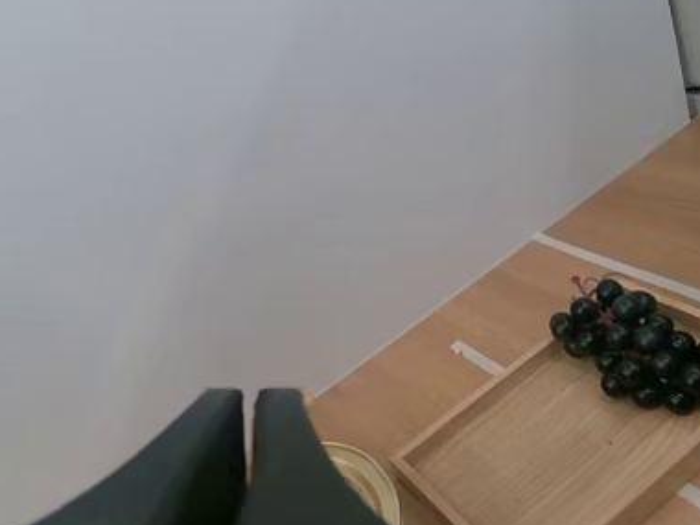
Using depth, how far is the surface at (420, 334) from the surface at (282, 367)? Answer in a sentence.
=> I'd say 14.4 centimetres.
Could you check if the surface at (69, 70) is closer to the camera than 100 centimetres? Return a boolean.
=> True
Where along the depth axis is the surface at (384, 500), counting from the camera? Answer in a sentence.
=> I'd say 47.7 centimetres.
What's the camera's distance to the surface at (282, 367)? Answer in a sentence.
=> It's roughly 68.0 centimetres from the lens.
How far does the camera sit from the surface at (150, 415)? Answer in a sentence.
=> The depth is 62.7 centimetres.
Which has the larger depth value, the surface at (271, 8) or the surface at (420, 334)? Answer in a sentence.
=> The surface at (420, 334) is the farther one.
